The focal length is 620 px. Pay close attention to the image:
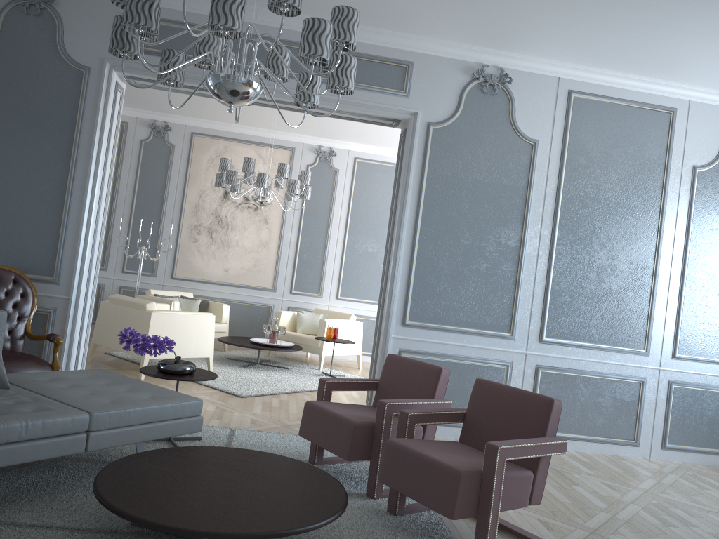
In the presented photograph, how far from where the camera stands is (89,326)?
4.30 meters

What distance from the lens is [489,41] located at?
4.24 meters

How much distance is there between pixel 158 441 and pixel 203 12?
2.77 meters

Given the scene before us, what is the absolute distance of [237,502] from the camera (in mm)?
2046

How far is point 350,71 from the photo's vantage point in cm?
256

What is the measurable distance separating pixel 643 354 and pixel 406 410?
2554 millimetres

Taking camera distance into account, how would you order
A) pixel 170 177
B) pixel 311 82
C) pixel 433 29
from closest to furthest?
1. pixel 311 82
2. pixel 433 29
3. pixel 170 177

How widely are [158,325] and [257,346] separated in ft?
4.20

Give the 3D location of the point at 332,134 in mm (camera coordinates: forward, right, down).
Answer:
(7589, -330, -1515)

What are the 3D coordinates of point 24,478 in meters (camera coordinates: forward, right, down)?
(2.61, -1.40, 0.92)

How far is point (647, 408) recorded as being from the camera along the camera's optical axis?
4.54 metres

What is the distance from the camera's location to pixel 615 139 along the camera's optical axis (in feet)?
14.9

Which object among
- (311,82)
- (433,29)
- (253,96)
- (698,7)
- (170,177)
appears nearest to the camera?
(253,96)

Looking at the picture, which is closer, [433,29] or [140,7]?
[140,7]

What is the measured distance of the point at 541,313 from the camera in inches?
175

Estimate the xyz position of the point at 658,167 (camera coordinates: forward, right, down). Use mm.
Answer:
(4588, 2202, -673)

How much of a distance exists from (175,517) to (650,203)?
399 cm

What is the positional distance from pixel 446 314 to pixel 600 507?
1.58 meters

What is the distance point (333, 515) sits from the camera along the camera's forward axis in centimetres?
205

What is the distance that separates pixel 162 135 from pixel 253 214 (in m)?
1.46

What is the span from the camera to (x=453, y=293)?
438 cm

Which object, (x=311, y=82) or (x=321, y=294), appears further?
(x=321, y=294)

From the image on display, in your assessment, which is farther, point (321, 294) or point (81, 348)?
point (321, 294)
